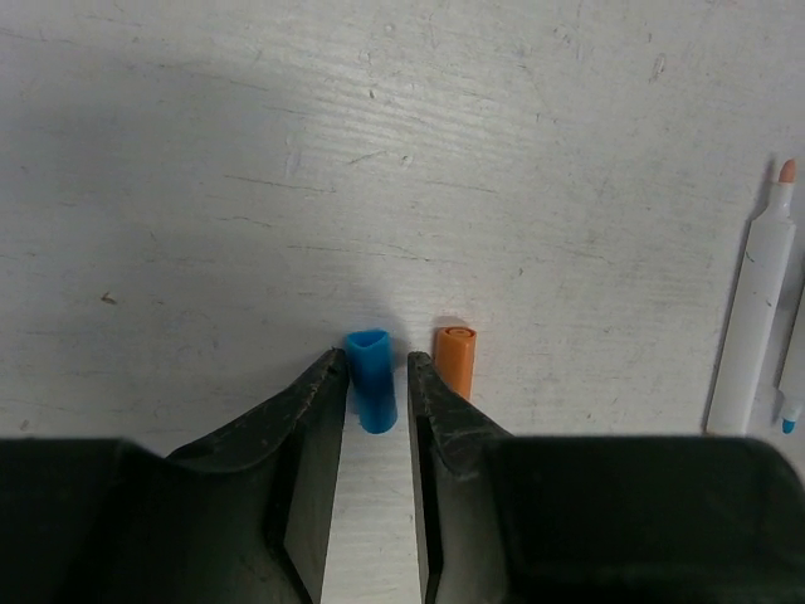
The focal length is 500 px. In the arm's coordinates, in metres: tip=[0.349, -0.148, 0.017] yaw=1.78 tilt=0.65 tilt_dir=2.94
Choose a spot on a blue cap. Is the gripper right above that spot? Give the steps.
Blue cap: pixel (367, 346)
Going straight down, the gripper lands at: (375, 362)
Gap right in the picture ≈ -0.004 m
Gap up in the picture ≈ 0.007 m
Picture right, in the arm's axes = (cos(yaw), sin(yaw)) = (cos(1.78), sin(1.78)) = (-0.208, 0.978)
Picture up, in the arm's axes = (-sin(yaw), cos(yaw)) = (-0.978, -0.208)
Move = gap right × picture right + gap up × picture up = -0.004 × (-0.208, 0.978) + 0.007 × (-0.978, -0.208) = (-0.006, -0.005) m
New position = tip + move = (0.349, -0.148) + (-0.006, -0.005) = (0.343, -0.153) m
Distance to move = √((-0.006)² + (-0.005)²) = 0.008 m
Lined up (within 0.02 m)? 0.008 < 0.02, so yes
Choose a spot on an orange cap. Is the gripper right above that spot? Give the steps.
Orange cap: pixel (454, 340)
Going straight down, the gripper lands at: (375, 362)
Gap right in the picture ≈ 0.024 m
Gap up in the picture ≈ 0.006 m
Picture right, in the arm's axes = (cos(yaw), sin(yaw)) = (cos(1.78), sin(1.78)) = (-0.208, 0.978)
Picture up, in the arm's axes = (-sin(yaw), cos(yaw)) = (-0.978, -0.208)
Move = gap right × picture right + gap up × picture up = 0.024 × (-0.208, 0.978) + 0.006 × (-0.978, -0.208) = (-0.011, 0.022) m
New position = tip + move = (0.349, -0.148) + (-0.011, 0.022) = (0.338, -0.126) m
Distance to move = √((-0.011)² + 0.022²) = 0.025 m
Lined up (within 0.02 m)? 0.025 ≥ 0.02, so no
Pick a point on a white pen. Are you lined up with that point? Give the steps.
White pen: pixel (770, 239)
Going straight down, the gripper lands at: (375, 362)
Gap right in the picture ≈ 0.141 m
Gap up in the picture ≈ 0.031 m
Picture right, in the arm's axes = (cos(yaw), sin(yaw)) = (cos(1.78), sin(1.78)) = (-0.208, 0.978)
Picture up, in the arm's axes = (-sin(yaw), cos(yaw)) = (-0.978, -0.208)
Move = gap right × picture right + gap up × picture up = 0.141 × (-0.208, 0.978) + 0.031 × (-0.978, -0.208) = (-0.060, 0.131) m
New position = tip + move = (0.349, -0.148) + (-0.060, 0.131) = (0.289, -0.017) m
Distance to move = √((-0.060)² + 0.131²) = 0.144 m
Lined up (within 0.02 m)? 0.144 ≥ 0.02, so no
